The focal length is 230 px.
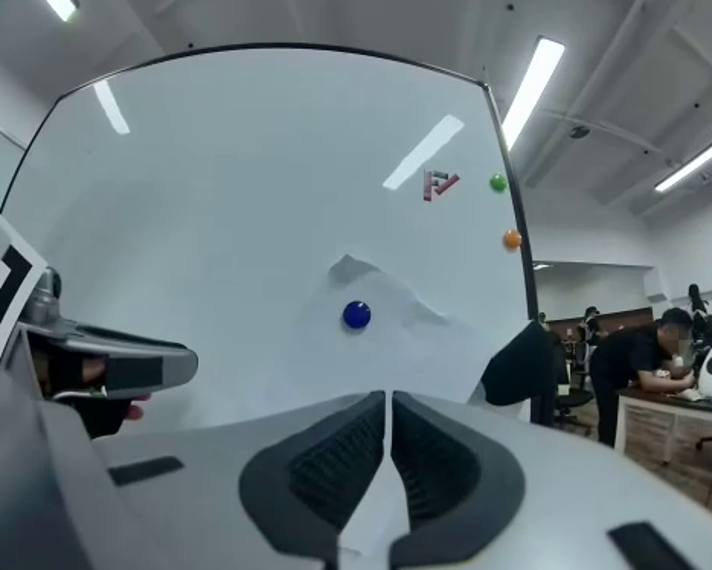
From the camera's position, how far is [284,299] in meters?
0.253

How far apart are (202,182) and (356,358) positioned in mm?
301

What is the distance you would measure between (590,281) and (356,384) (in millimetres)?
5022

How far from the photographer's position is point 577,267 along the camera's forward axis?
3009mm

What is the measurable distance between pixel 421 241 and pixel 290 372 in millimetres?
220

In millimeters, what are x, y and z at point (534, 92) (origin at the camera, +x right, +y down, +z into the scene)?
(1291, -1462, 1086)

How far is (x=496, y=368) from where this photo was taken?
9.20 inches

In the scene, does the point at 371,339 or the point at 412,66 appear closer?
the point at 371,339

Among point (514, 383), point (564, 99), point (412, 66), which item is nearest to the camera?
point (514, 383)

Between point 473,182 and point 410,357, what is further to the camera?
point 473,182

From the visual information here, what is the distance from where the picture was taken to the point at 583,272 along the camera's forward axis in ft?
9.811

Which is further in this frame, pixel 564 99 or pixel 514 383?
pixel 564 99

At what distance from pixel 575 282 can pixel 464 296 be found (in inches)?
181.26

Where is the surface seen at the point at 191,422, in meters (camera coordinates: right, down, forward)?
(-0.191, 0.156, 0.217)

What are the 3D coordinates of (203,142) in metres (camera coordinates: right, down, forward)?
(-0.231, -0.206, 0.280)

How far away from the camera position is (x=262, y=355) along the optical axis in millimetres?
240

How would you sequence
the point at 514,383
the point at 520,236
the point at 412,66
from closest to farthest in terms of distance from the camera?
the point at 514,383
the point at 520,236
the point at 412,66

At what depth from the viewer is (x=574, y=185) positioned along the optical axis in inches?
106.87

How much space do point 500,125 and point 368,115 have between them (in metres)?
0.281

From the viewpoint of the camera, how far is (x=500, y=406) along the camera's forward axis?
236mm

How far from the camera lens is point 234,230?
262 millimetres

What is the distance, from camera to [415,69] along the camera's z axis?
1.176ft

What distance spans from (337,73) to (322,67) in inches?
1.39
